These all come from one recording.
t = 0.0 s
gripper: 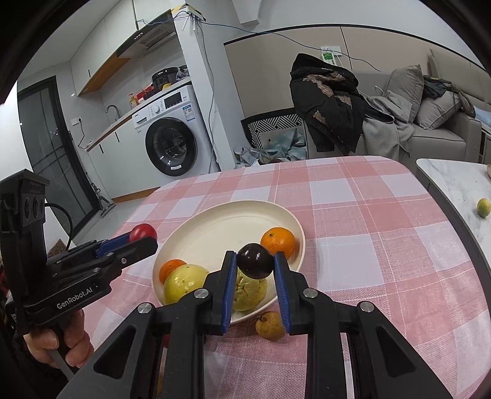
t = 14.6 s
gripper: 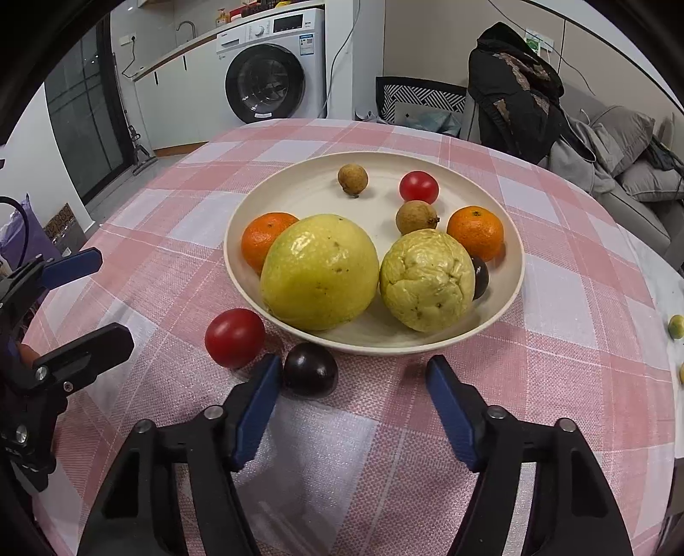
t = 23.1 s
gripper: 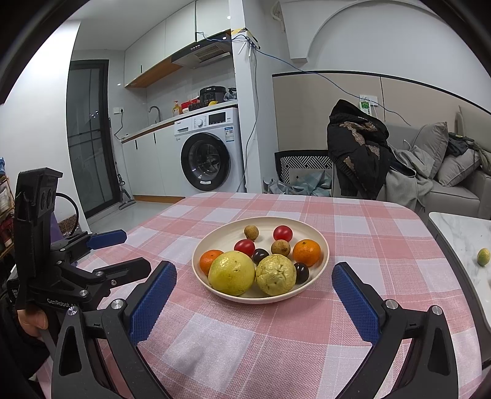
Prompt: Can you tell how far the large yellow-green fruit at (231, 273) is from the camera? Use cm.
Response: 19.1

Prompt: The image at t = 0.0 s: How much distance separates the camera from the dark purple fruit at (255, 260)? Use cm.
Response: 11.5

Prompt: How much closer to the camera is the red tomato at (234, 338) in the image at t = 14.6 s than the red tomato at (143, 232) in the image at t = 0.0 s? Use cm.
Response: 5.2

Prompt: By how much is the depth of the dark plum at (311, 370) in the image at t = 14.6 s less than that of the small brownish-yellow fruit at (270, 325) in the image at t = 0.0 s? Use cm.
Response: 2.8

